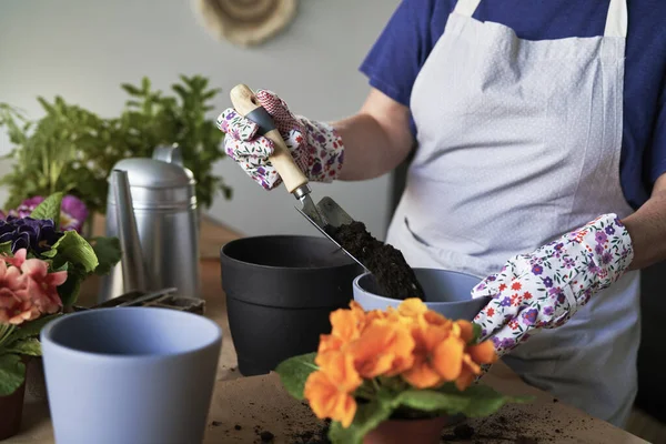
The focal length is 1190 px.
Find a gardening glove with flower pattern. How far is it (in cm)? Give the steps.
Location: (552, 282)
Edge pixels: (482, 329), (627, 232)
Size in pixels = sqrt((627 - 482)^2 + (329 - 232)^2) = 174 px
Actual size ≈ 20.7 cm
Depth = focal length * actual size / size in pixels = 1190 * 20.7 / 174 = 141.6 cm
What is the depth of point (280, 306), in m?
1.404
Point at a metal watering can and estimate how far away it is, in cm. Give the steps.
Location: (153, 225)
Edge pixels: (153, 290), (155, 148)
Size in pixels = sqrt((155 - 153)^2 + (290 - 148)^2) = 142 px
Actual size ≈ 20.3 cm
Depth = focal length * actual size / size in pixels = 1190 * 20.3 / 142 = 170.1 cm
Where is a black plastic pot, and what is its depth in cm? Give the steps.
Location: (282, 295)
Edge pixels: (239, 370), (325, 239)
Size in pixels = sqrt((325 - 239)^2 + (370 - 239)^2) = 157 px
Actual size ≈ 18.7 cm
Depth = focal length * actual size / size in pixels = 1190 * 18.7 / 157 = 141.7 cm
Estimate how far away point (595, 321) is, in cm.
182.1
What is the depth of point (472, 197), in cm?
189.5
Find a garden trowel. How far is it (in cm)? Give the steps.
Location: (290, 169)
Edge pixels: (234, 87), (363, 266)
Size in pixels = sqrt((363 - 234)^2 + (266 - 87)^2) = 221 px
Actual size ≈ 27.5 cm
Depth = focal length * actual size / size in pixels = 1190 * 27.5 / 221 = 148.1 cm
